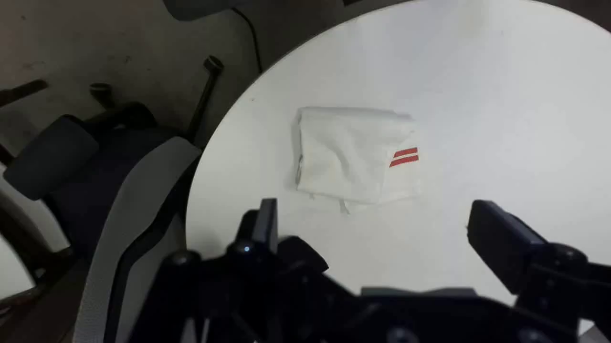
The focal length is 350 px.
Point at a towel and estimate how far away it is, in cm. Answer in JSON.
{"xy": [355, 138], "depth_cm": 56.1}
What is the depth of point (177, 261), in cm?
10.2
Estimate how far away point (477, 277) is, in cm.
71.0
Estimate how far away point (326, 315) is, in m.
0.08
